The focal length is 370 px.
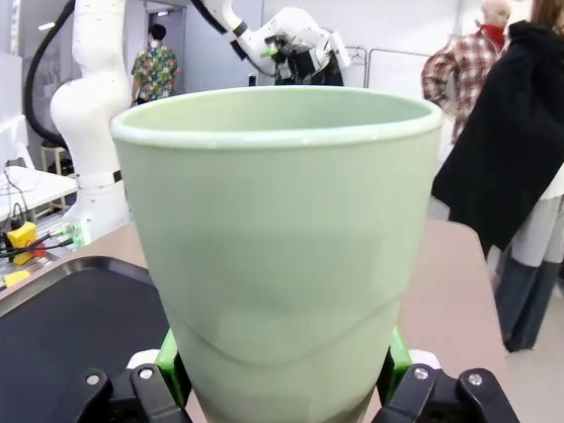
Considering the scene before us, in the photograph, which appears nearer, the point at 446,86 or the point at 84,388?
the point at 84,388

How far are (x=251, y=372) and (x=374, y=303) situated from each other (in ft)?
0.113

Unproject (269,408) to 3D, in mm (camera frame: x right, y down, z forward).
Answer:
(-3, 54, 92)

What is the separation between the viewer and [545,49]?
1062 mm

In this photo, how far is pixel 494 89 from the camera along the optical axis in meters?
1.167

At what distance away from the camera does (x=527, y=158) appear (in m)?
1.123

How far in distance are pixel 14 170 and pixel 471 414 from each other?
5.013ft

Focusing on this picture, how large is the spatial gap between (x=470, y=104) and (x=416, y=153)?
187.5 centimetres

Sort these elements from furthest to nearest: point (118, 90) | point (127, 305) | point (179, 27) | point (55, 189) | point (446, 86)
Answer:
point (179, 27) > point (446, 86) > point (55, 189) > point (118, 90) > point (127, 305)

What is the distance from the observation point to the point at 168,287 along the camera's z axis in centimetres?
8.0

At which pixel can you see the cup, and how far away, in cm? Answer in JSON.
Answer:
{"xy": [278, 255], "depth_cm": 6.5}

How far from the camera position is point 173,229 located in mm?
67

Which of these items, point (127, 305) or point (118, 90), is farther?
point (118, 90)

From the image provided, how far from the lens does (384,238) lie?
0.070m

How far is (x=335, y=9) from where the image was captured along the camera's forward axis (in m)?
3.574

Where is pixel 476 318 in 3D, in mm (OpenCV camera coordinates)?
(238, 129, 393)

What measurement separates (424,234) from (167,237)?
0.620 m

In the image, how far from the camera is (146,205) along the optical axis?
0.069m
